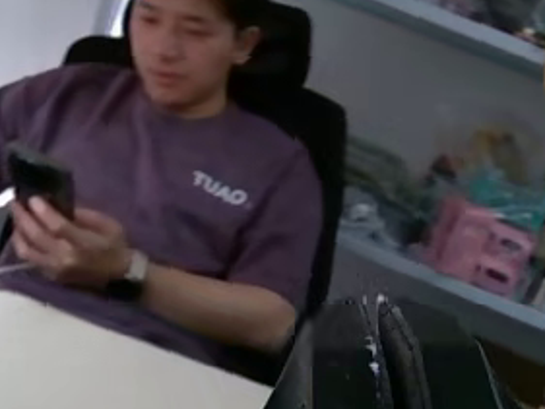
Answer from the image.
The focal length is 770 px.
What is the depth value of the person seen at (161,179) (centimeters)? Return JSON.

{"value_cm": 107.7}

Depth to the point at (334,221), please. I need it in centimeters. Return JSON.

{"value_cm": 127.3}

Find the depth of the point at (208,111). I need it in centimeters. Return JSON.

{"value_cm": 116.5}

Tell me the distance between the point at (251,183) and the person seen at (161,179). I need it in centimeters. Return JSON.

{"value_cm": 12.5}

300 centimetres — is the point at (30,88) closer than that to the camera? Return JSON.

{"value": true}

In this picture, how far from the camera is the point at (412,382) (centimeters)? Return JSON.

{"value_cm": 7.1}

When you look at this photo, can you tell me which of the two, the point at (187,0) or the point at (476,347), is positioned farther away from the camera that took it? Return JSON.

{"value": "point at (187,0)"}

